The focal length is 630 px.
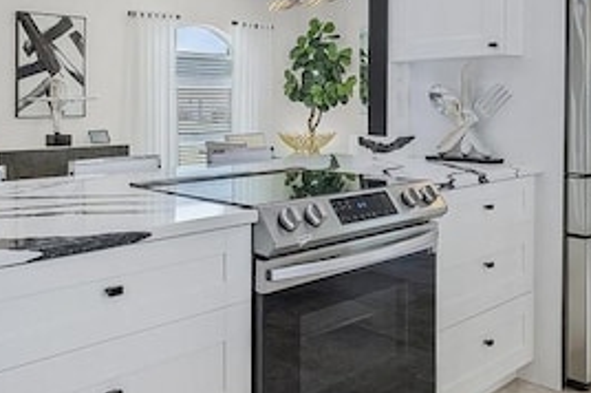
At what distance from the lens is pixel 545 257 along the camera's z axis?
2940mm

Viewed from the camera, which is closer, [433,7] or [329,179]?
[329,179]

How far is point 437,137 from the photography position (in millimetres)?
3237

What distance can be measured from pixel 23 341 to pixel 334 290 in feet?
2.91

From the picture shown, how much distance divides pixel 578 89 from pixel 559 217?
56 centimetres

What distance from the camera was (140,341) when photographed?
148 centimetres

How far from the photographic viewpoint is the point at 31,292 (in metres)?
1.28

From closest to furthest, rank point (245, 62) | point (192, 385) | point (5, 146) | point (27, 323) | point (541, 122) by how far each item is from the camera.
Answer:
point (27, 323), point (192, 385), point (541, 122), point (5, 146), point (245, 62)

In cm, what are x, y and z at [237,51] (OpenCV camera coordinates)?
(-71, -173, 728)

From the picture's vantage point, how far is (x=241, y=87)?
7378 mm

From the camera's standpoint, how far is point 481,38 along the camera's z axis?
283cm

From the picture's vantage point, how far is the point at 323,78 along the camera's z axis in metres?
6.16

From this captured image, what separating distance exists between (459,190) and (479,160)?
57 centimetres

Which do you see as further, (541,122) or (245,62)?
(245,62)

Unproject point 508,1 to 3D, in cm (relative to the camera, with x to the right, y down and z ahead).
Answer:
(93, -87, 276)

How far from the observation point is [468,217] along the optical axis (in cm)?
252

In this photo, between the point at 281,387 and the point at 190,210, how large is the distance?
20.8 inches

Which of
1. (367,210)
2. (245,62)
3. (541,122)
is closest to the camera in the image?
(367,210)

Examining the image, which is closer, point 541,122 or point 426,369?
point 426,369

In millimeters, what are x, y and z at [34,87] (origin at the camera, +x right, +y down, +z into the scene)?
(-2471, -1032, 5673)

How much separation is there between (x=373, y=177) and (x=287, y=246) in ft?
2.32

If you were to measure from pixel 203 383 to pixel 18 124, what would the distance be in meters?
4.82

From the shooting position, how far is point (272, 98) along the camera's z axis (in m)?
7.68
